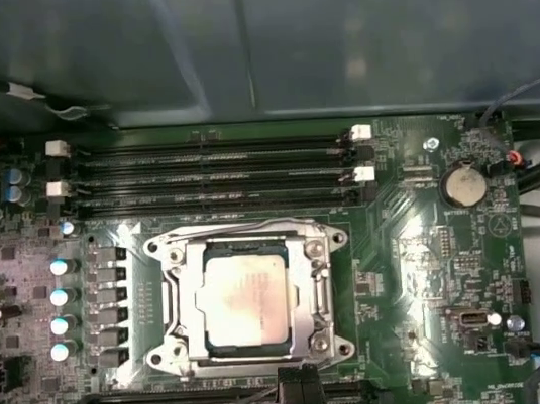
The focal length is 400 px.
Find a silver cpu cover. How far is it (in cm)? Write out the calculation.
Pixel: (249, 306)
Opposite edges: (164, 303), (331, 292)
Apparent size = √((331 - 164)² + (303 - 292)²) = 167 px
Physical size ≈ 8.2 cm
Distance = focal length · physical size / apparent size = 400 · 8.2 / 167 = 19.6 cm
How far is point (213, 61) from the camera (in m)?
0.149
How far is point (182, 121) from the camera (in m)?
0.208
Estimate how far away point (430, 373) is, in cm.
20.0
